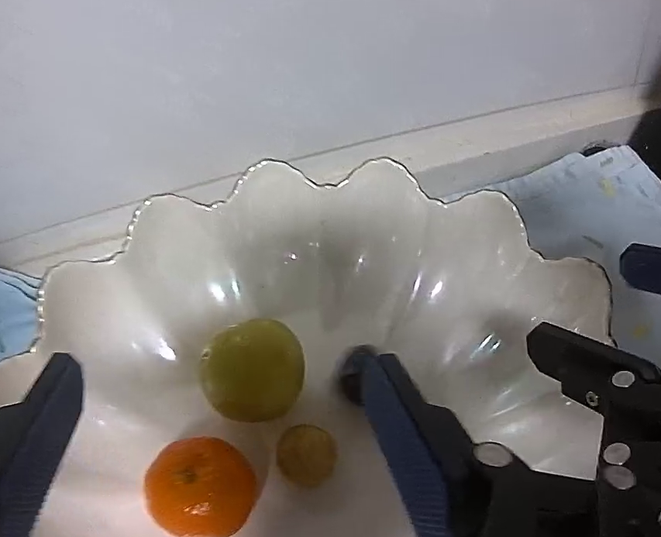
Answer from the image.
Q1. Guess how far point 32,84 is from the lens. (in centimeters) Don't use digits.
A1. seventeen centimetres

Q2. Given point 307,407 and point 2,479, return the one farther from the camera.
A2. point 307,407

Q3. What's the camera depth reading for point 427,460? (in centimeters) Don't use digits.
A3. eight centimetres

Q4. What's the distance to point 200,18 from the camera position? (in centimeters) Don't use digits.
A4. eighteen centimetres

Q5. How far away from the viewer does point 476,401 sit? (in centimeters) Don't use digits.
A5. twenty-two centimetres

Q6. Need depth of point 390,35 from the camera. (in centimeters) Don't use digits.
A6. twenty-three centimetres

